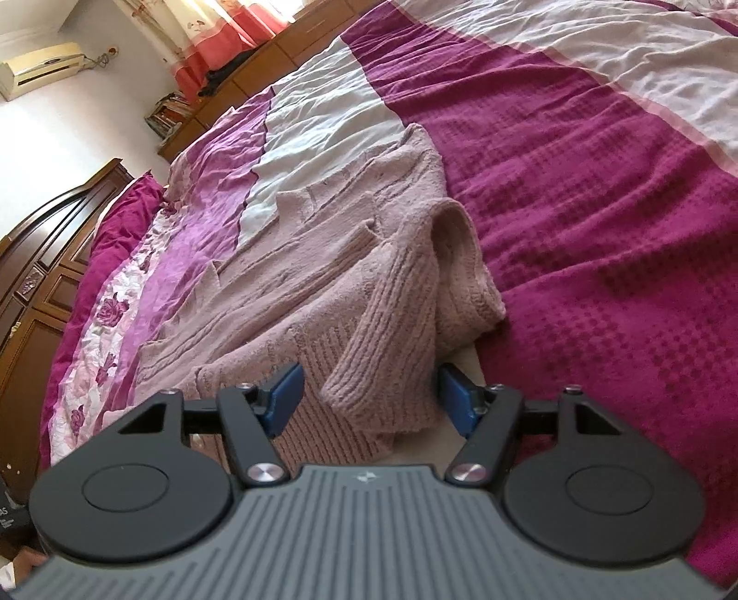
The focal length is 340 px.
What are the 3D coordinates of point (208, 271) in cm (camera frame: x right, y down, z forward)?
(-21.6, -2.3, 43.2)

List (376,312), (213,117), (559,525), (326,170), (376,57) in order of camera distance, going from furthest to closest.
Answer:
(213,117) > (376,57) > (326,170) > (376,312) > (559,525)

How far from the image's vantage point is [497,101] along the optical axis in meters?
0.255

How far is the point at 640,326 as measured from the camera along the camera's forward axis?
0.105 meters

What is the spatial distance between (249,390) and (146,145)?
2.651 metres

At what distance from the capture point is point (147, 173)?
1227 mm

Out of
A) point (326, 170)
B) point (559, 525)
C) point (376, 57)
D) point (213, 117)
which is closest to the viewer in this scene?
point (559, 525)

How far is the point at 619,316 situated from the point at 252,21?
251.3 centimetres

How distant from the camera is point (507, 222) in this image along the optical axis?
186 millimetres

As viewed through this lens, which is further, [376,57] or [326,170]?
[376,57]

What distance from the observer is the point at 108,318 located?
725 mm

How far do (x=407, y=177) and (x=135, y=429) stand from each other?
0.250m

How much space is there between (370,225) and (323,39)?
6.887 ft

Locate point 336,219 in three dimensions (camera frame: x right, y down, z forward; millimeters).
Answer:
(-26, -55, 271)

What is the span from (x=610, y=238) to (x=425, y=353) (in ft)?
0.350

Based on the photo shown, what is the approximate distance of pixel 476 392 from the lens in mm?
95

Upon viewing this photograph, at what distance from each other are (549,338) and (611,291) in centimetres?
3.6

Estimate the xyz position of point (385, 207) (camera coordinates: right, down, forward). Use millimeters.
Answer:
(13, -60, 253)

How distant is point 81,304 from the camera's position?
0.727 metres

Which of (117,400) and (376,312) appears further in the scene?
(117,400)

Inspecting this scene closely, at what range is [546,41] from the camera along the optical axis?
26.1 cm

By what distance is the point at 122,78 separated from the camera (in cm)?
181.3

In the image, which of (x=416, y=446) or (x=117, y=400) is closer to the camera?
(x=416, y=446)
